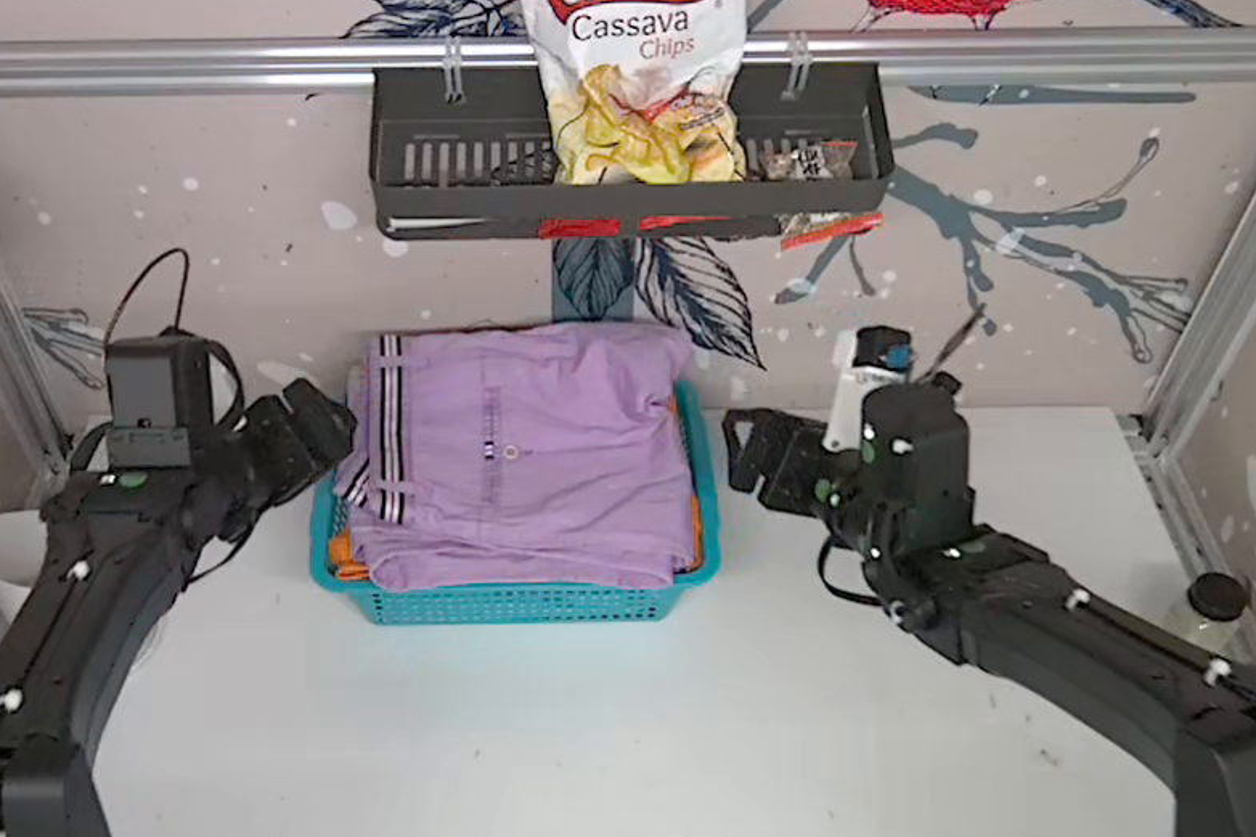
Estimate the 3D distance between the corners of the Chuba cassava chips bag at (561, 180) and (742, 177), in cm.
13.9
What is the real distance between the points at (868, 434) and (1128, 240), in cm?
58.1
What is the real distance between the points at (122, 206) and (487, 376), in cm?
37.5
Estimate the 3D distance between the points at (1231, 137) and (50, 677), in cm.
106.6
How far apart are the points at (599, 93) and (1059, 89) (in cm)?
44.0
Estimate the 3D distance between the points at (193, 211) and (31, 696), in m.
0.69
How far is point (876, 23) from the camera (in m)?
0.97
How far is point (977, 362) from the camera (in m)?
1.24
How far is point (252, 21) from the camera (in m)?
0.93
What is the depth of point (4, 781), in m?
0.48
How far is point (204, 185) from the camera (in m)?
1.07
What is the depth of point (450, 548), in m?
0.97
